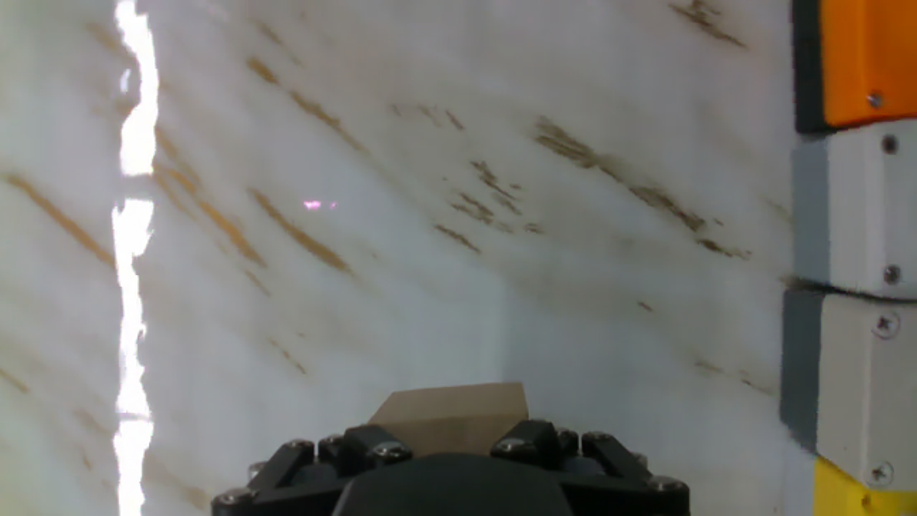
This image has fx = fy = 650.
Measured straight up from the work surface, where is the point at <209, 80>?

about 0 mm

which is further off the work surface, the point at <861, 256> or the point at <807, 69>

the point at <861, 256>

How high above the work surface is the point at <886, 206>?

about 73 mm

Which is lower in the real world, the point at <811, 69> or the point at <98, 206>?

the point at <98, 206>

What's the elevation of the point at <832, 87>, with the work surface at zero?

about 41 mm

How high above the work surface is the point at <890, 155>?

about 72 mm

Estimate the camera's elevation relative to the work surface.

about 350 mm

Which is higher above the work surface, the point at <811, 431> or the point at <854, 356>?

the point at <854, 356>

